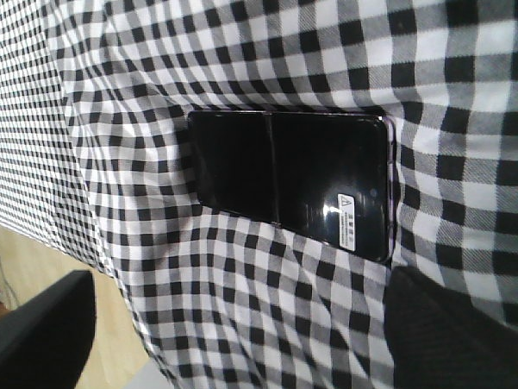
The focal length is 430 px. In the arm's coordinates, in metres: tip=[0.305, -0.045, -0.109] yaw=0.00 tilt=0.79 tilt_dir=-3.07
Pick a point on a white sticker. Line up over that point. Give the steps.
White sticker: at (346, 219)
Where the gripper would land: (415, 196)
Offset right in the image ~ -0.034 m
Offset up in the image ~ -0.026 m
Image right, in the arm's axes = (cos(yaw), sin(yaw)) = (cos(0.00), sin(0.00)) = (1.000, 0.000)
Image up, in the arm's axes = (-sin(yaw), cos(yaw)) = (0.000, 1.000)
Move = offset right * image right + offset up * image up = -0.034 * (1.000, 0.000) + (-0.026) * (0.000, 1.000) = (-0.034, -0.026) m
Target = tip + move = (0.305, -0.045) + (-0.034, -0.026) = (0.271, -0.071) m
Length of the move = sqrt((-0.034)**2 + (-0.026)**2) = 0.043 m
Lined up already (within 0.02 m)? 0.043 >= 0.02, so no
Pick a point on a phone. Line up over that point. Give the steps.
Phone: at (290, 185)
Where the gripper would land: (415, 196)
Offset right in the image ~ -0.077 m
Offset up in the image ~ -0.022 m (as if seen from straight overhead; perspective puts the point's pixel above the landing spot)
Image right, in the arm's axes = (cos(yaw), sin(yaw)) = (cos(0.00), sin(0.00)) = (1.000, 0.000)
Image up, in the arm's axes = (-sin(yaw), cos(yaw)) = (0.000, 1.000)
Move = offset right * image right + offset up * image up = -0.077 * (1.000, 0.000) + (-0.022) * (0.000, 1.000) = (-0.077, -0.022) m
Target = tip + move = (0.305, -0.045) + (-0.077, -0.022) = (0.228, -0.067) m
Length of the move = sqrt((-0.077)**2 + (-0.022)**2) = 0.080 m
Lined up already (within 0.02 m)? 0.080 >= 0.02, so no
